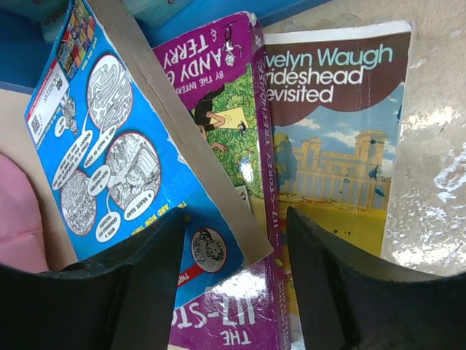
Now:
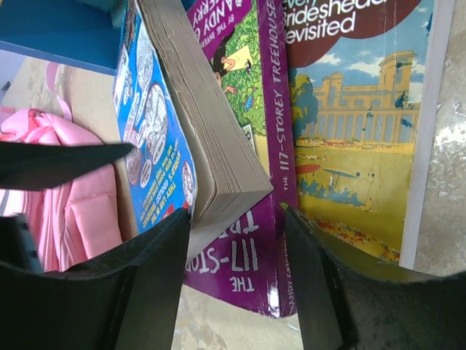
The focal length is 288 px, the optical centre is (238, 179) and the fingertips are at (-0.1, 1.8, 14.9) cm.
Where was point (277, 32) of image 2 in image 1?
[265, 94]
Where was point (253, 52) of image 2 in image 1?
[248, 116]
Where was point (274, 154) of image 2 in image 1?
[269, 215]
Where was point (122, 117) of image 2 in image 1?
[52, 150]
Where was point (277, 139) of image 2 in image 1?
[270, 200]
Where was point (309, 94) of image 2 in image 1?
[288, 152]
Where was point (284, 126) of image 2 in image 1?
[273, 186]
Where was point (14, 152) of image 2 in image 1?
out of view
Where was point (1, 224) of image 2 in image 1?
out of view
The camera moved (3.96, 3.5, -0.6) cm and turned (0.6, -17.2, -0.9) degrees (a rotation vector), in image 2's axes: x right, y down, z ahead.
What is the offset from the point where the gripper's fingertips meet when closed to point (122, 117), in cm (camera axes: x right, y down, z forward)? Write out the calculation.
Match in image 1: (52, 150)
Lens distortion: small
Without the rotation = (52, 150) rotated by (-0.6, 17.2, 0.9) degrees = (158, 155)
Shift in y = 155 - 117 = 38 px
Pixels from centre = 155 - 179 = -24 px
Depth = (focal length * move down - pixels from centre * move ahead) / shift = (288 * 3.5 - (-24) * (-0.6)) / 38 = (1008 - 14.4) / 38 = 993.6 / 38 = 26.1 cm
Right of the camera ~ -10.7 cm
Down from the camera ~ -5.7 cm
From the fingertips = (right, down, depth) - fingertips = (-10.7, -5.7, 26.1) - (-0.1, 1.8, 14.9) = (-10.6, -7.5, 11.2) cm
Is that point where the fingertips would close? no
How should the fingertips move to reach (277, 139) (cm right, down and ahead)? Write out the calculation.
Match in image 1: (270, 200)
Lens distortion: small
Without the rotation = (270, 200) rotated by (-0.6, 17.2, 0.9) degrees = (363, 206)
Shift in x = 363 - 277 = 86 px
Pixels from centre = 363 - 238 = 125 px
Depth = (focal length * move right - pixels from centre * move ahead) / shift = (288 * 3.96 - 125 * (-0.6)) / 86 = (1140.48 - (-75)) / 86 = 1215.48 / 86 = 14.1 cm
Right of the camera = (x - centre x) * depth / focal length = (277 - 238) * 14.1 / 288 = 1.9 cm
Down from the camera = (y - centre y) * depth / focal length = (139 - 179) * 14.1 / 288 = -2.0 cm
From the fingertips = (right, down, depth) - fingertips = (1.9, -2.0, 14.1) - (-0.1, 1.8, 14.9) = (2.0, -3.8, -0.8) cm
Is that point where the fingertips would close? no
